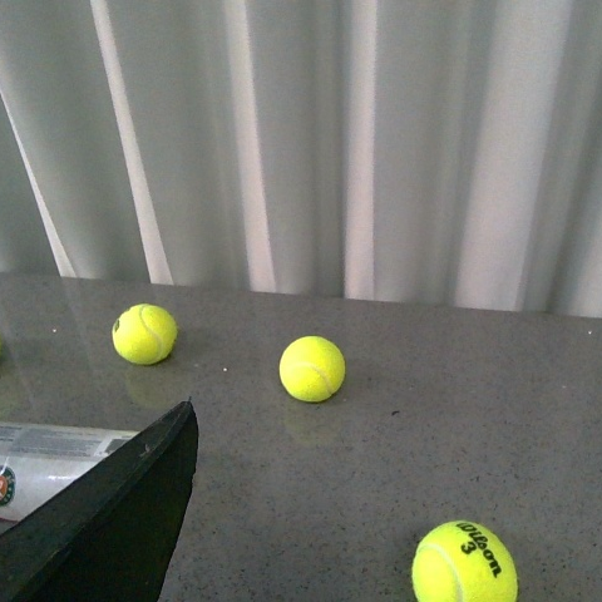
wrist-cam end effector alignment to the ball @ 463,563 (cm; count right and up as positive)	(+5.8, -22.2)
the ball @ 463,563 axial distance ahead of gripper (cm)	11.1
